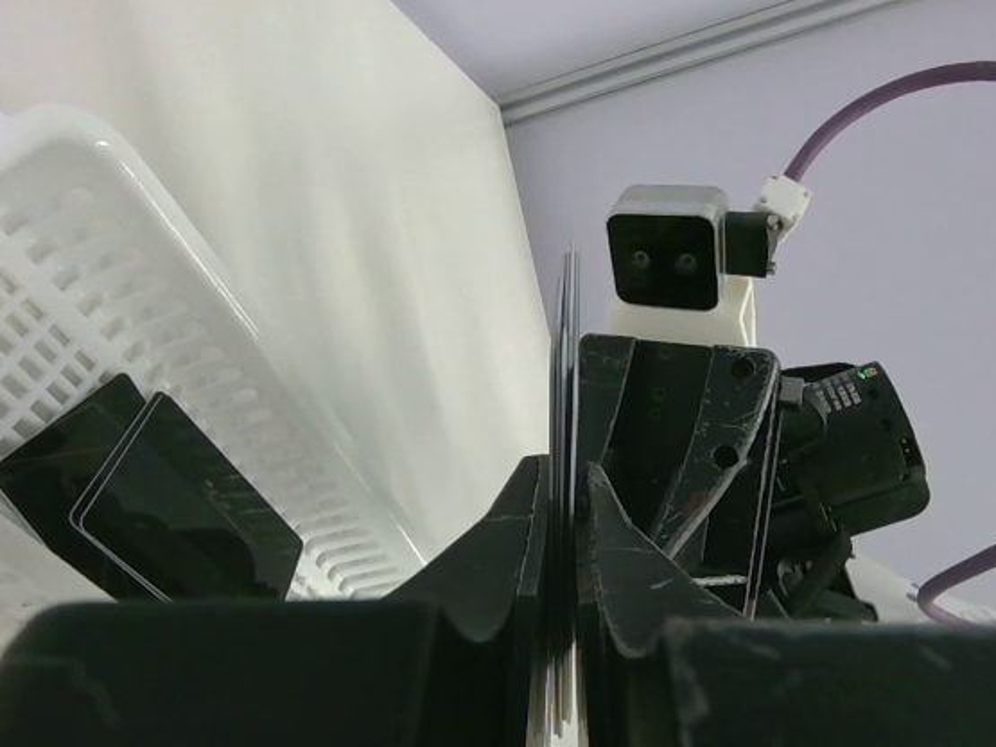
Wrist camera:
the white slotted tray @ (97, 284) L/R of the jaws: left
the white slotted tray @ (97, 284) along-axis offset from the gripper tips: 7.6 cm
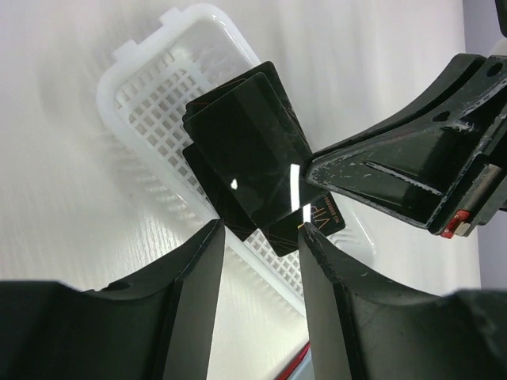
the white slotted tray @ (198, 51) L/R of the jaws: left
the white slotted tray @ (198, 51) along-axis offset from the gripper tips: 13.5 cm
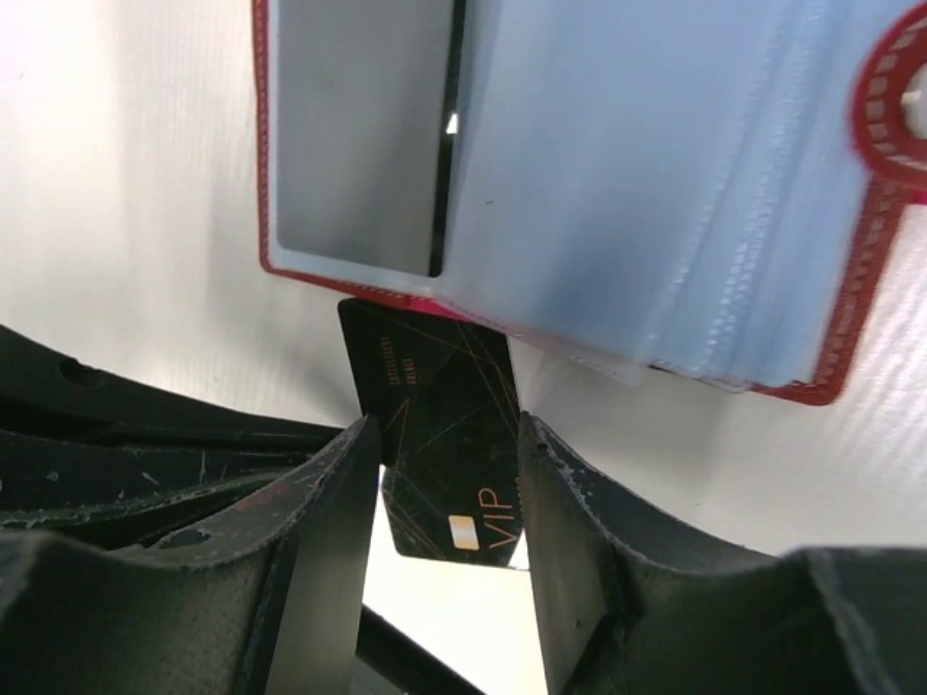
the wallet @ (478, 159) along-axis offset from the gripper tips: 3.5 cm
